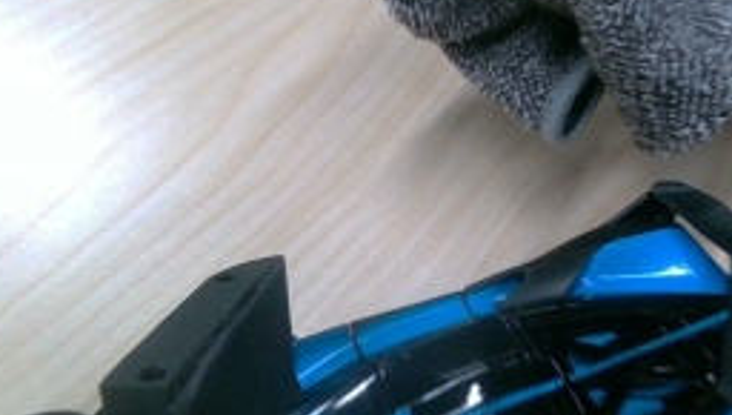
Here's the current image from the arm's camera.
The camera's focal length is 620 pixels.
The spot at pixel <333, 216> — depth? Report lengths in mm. 175 mm
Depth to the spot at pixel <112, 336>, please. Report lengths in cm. 15.2 cm
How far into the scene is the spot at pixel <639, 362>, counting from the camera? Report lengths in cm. 10.7 cm
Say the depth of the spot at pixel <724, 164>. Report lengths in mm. 187 mm
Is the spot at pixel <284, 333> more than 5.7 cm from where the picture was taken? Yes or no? yes
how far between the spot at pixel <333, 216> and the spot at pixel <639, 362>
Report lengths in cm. 9.4 cm
